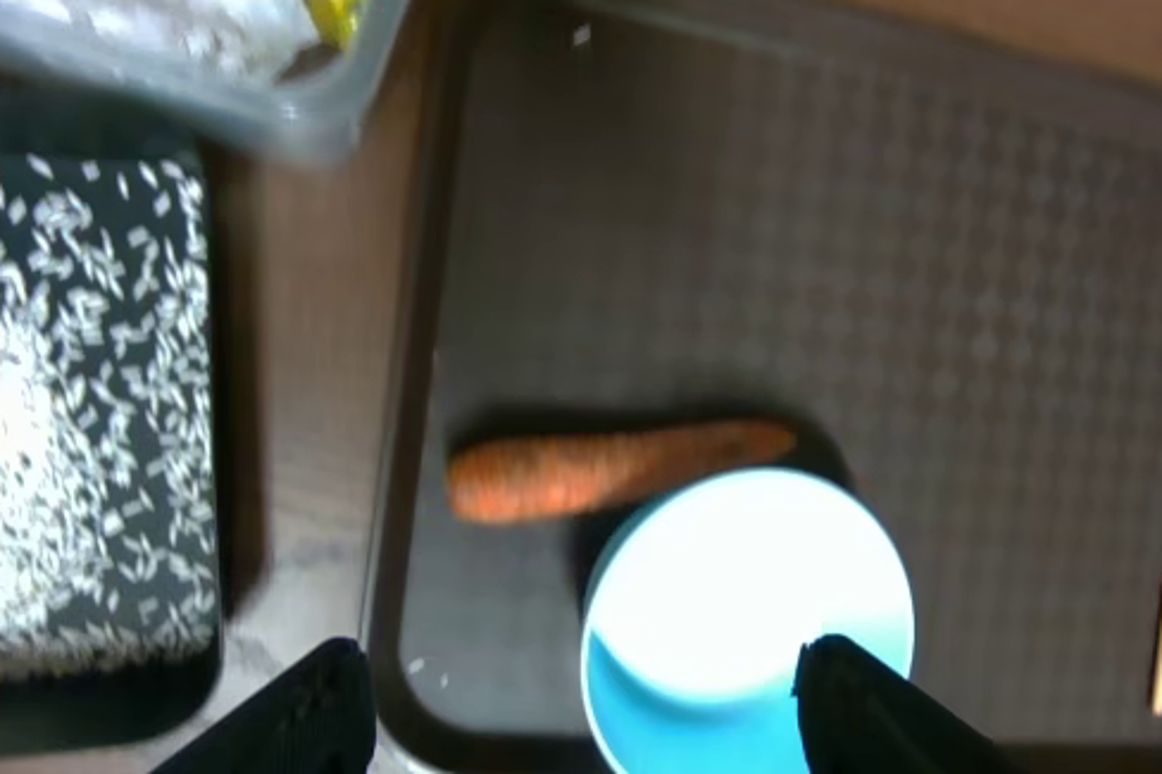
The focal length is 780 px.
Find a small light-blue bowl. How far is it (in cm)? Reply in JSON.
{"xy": [751, 567], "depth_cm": 30.6}
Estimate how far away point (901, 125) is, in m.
0.31
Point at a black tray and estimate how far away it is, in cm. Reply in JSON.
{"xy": [789, 208], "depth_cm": 30.3}
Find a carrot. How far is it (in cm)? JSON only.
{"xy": [544, 475], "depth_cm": 25.9}
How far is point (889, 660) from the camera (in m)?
0.28
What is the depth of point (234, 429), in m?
0.26
